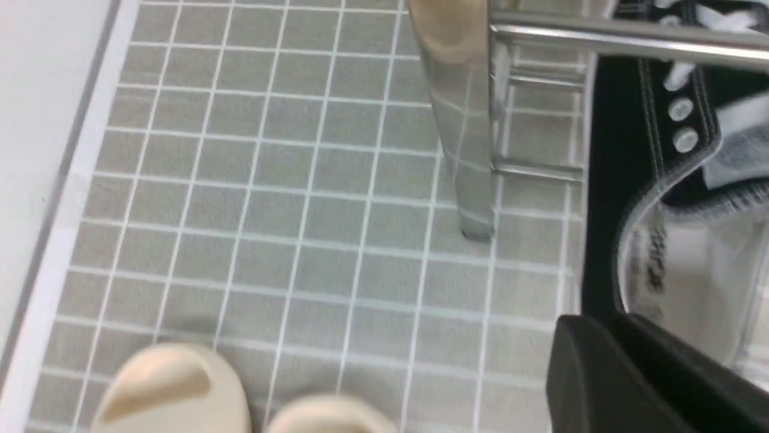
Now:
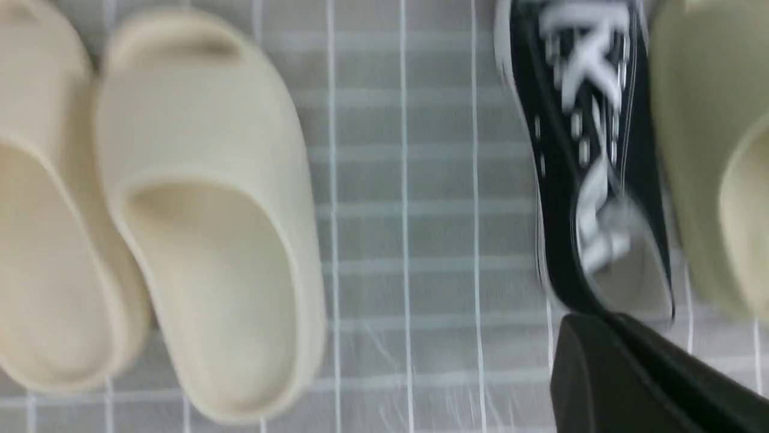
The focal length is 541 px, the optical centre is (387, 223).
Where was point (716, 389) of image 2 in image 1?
on the gripper
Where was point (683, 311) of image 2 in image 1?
out of view
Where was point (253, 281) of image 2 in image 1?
out of view
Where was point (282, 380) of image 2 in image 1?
out of view
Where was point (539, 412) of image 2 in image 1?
out of view
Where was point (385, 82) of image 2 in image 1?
out of view
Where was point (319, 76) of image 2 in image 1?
out of view
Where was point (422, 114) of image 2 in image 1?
out of view
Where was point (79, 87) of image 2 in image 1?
out of view
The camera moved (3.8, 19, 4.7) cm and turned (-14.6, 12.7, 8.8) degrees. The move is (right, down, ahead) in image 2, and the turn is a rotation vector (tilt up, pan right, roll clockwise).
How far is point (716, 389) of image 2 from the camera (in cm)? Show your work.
In image 1: it moves with the camera, so can't triangulate
Estimated depth: about 8.5 cm
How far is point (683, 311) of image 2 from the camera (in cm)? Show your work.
In image 1: out of view, so can't triangulate
Estimated depth: about 35.4 cm
